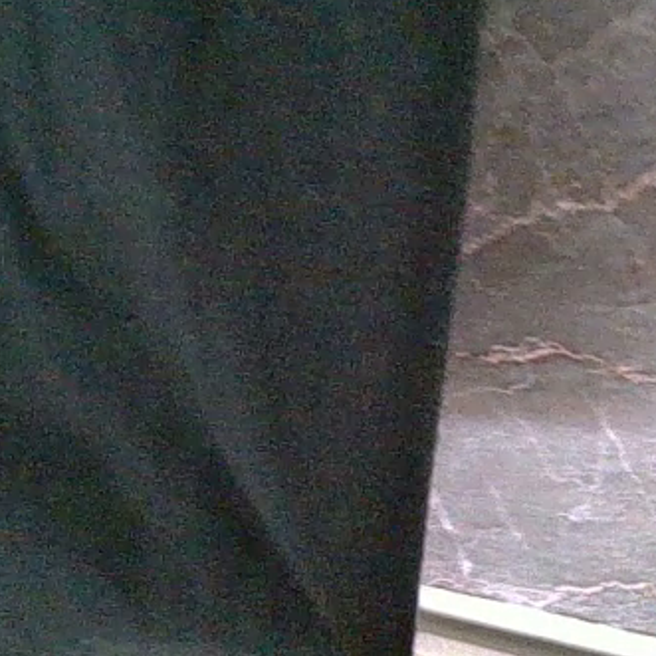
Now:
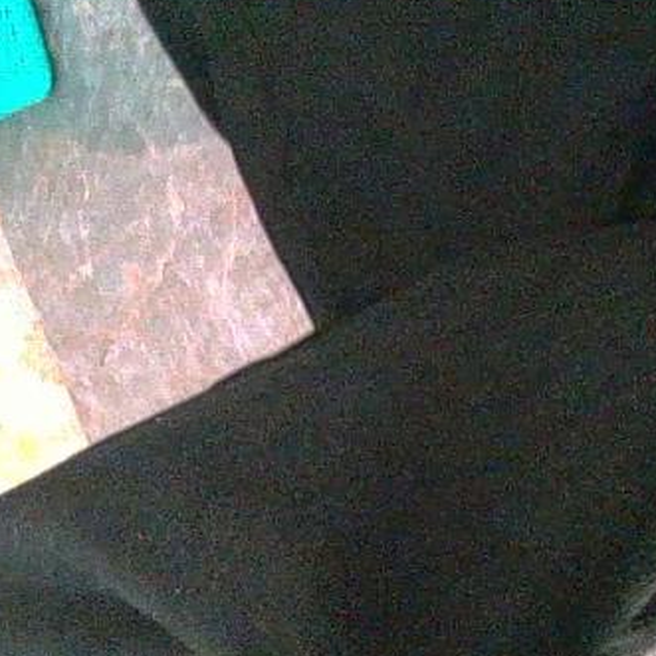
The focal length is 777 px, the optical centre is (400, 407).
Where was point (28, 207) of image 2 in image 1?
out of view
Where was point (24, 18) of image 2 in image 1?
out of view
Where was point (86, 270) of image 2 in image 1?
out of view
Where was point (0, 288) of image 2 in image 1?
out of view
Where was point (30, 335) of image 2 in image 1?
out of view
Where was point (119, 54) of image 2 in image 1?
out of view
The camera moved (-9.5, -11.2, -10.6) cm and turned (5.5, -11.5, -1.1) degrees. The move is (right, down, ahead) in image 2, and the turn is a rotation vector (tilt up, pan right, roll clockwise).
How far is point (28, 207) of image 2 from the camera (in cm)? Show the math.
Same point in image 1: out of view, so can't triangulate
Depth ≈ 51.0 cm
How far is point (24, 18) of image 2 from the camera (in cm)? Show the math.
Same point in image 1: out of view, so can't triangulate
Depth ≈ 39.8 cm
